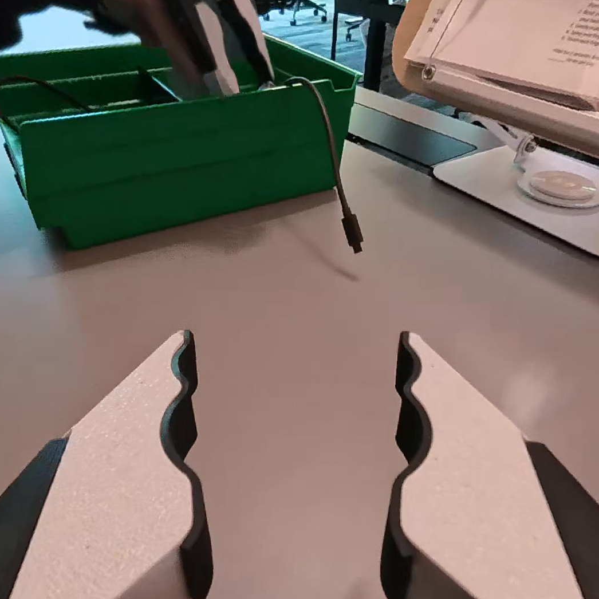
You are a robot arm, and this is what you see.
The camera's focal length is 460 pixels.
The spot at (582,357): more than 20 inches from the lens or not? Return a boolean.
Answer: False
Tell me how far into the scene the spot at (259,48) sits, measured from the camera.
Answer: Estimated at 44.8 centimeters.
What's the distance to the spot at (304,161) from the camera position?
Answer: The camera is 46.1 centimeters from the spot at (304,161).
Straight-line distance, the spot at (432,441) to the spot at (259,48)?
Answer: I'd say 43.9 centimeters.
